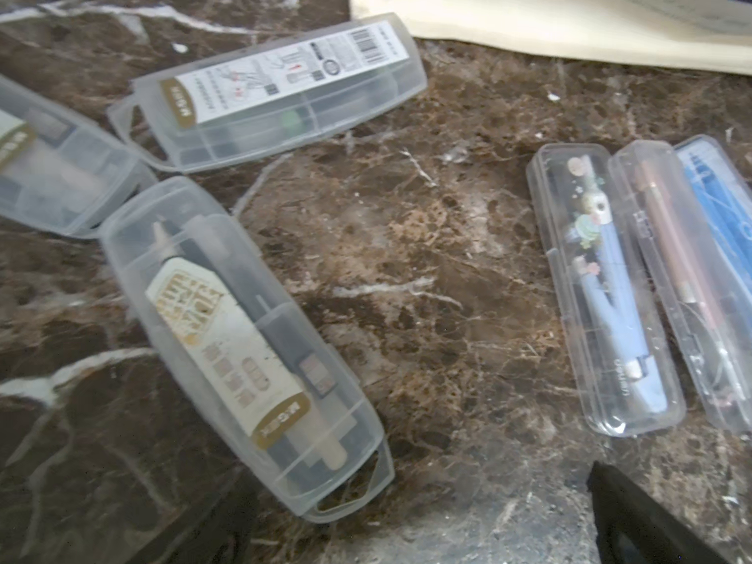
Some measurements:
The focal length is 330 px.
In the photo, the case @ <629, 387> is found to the right of the gripper.
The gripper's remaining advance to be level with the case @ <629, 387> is 5.5 cm.
